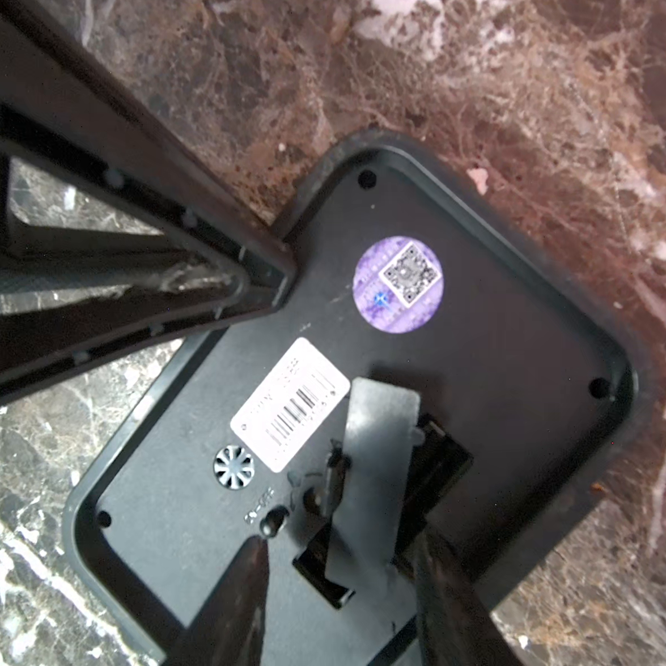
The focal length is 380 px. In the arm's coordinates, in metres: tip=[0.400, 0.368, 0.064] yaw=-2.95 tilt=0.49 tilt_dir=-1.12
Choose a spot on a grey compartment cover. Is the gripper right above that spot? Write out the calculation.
Grey compartment cover: at (378, 457)
Where the gripper would land: (343, 541)
Gap right in the picture ≈ 0.008 m
Gap up in the picture ≈ 0.022 m
Picture right, in the arm's axes = (cos(yaw), sin(yaw)) = (cos(-2.95), sin(-2.95)) = (-0.982, -0.190)
Picture up, in the arm's axes = (-sin(yaw), cos(yaw)) = (0.190, -0.982)
Move = gap right × picture right + gap up × picture up = 0.008 × (-0.982, -0.190) + 0.022 × (0.190, -0.982) = (-0.004, -0.023) m
New position = tip + move = (0.400, 0.368) + (-0.004, -0.023) = (0.396, 0.345) m
Length of the move = √((-0.004)² + (-0.023)²) = 0.023 m
Lined up (within 0.02 m)? 0.023 ≥ 0.02, so no
